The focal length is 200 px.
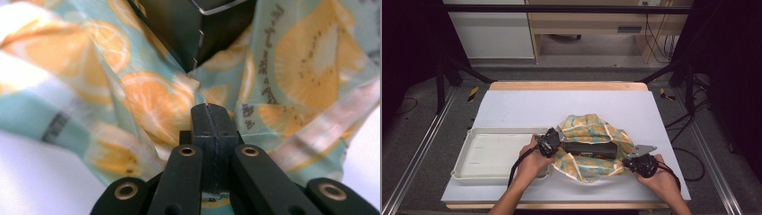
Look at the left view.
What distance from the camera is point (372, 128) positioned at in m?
0.121

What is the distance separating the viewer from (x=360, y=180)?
0.117 metres

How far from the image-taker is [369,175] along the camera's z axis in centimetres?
11.9

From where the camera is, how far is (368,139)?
0.128 metres
